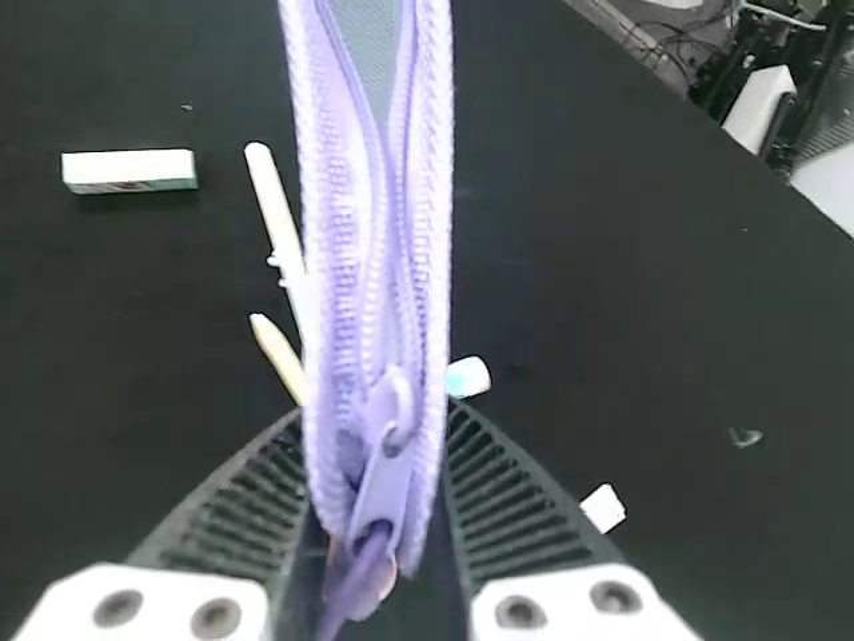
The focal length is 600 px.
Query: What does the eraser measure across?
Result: That'd be about 2.2 centimeters.
